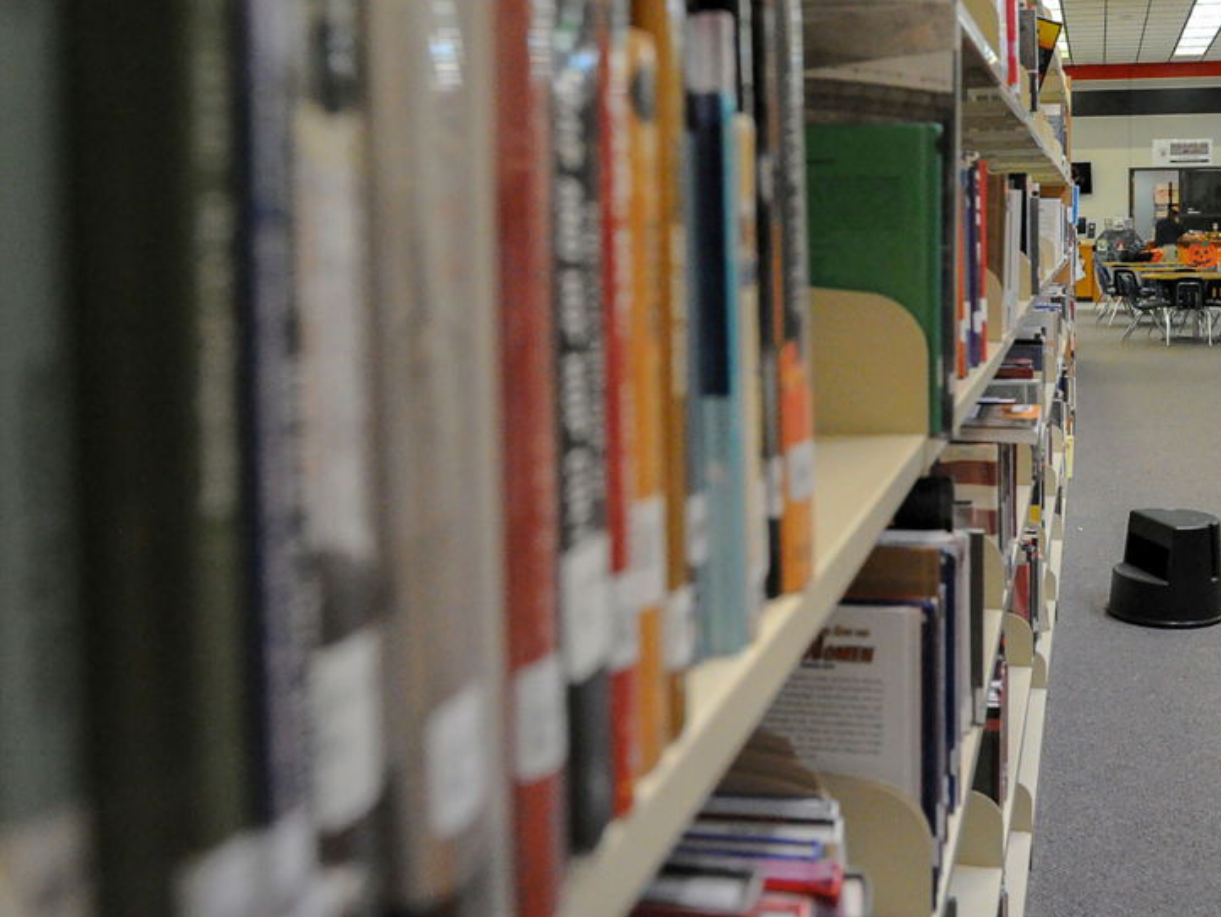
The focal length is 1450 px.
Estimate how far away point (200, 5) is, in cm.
47.5
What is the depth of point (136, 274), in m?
0.474
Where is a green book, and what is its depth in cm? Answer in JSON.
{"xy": [883, 225], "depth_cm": 121.9}
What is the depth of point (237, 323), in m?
0.489
